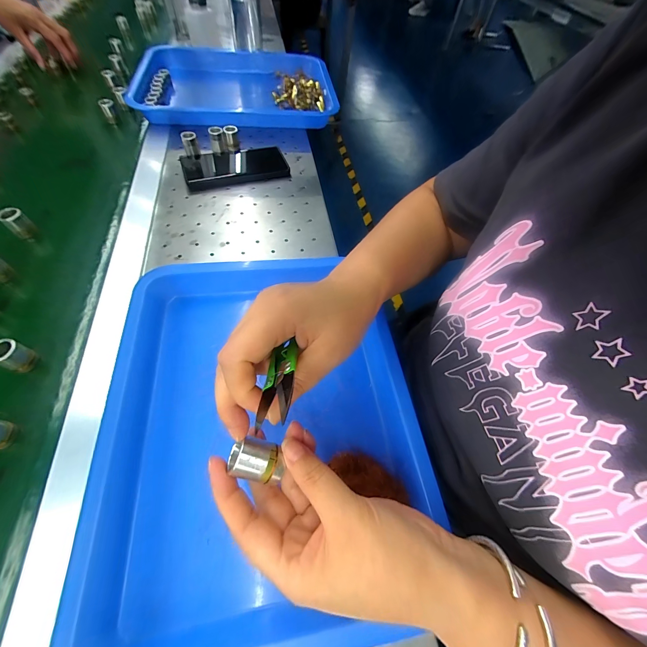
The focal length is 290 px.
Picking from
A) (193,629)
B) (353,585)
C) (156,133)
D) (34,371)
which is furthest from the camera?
(156,133)

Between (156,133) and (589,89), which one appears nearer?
(589,89)

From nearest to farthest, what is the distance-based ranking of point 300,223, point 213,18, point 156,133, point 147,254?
point 147,254, point 300,223, point 156,133, point 213,18

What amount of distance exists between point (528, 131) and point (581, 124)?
31mm

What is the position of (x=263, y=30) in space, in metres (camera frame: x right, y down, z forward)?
(-0.372, -1.814, 1.787)

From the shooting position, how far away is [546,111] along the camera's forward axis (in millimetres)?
188

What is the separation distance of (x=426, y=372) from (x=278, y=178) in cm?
37.9

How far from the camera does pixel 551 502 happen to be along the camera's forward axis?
0.537 feet

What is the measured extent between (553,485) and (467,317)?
4.51 inches

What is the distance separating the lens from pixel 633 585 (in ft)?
0.440

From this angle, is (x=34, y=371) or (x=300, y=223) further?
(x=300, y=223)

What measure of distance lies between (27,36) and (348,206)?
1.165 m

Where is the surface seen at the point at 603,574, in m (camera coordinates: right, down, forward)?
(0.139, 0.125, 0.144)

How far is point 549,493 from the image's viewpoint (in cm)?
16.6

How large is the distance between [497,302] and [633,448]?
10.2cm

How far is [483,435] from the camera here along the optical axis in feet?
0.660

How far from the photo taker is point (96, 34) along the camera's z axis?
2.884ft

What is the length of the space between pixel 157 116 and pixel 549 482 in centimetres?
70.2

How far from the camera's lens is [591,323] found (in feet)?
0.531

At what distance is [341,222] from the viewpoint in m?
1.385

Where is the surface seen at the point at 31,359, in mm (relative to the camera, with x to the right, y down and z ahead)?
(-288, 35, 285)

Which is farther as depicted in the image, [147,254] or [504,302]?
[147,254]

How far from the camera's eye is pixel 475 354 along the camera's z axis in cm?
21.4
